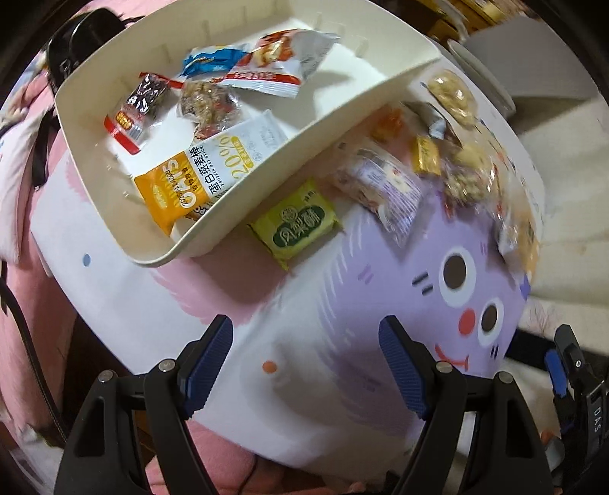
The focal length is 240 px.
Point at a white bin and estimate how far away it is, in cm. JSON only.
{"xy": [366, 71], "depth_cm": 21.3}
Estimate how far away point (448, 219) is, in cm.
22.1
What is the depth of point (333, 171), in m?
0.200
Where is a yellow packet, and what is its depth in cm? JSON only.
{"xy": [303, 217], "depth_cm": 17.7}
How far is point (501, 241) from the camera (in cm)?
18.7
